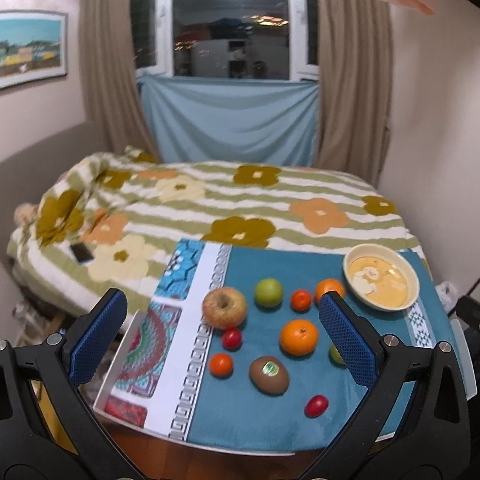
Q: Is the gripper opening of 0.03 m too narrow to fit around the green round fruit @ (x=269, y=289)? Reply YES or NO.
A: YES
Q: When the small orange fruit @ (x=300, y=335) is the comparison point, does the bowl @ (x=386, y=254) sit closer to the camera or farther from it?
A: farther
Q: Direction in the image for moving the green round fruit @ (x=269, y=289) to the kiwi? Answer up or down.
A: down
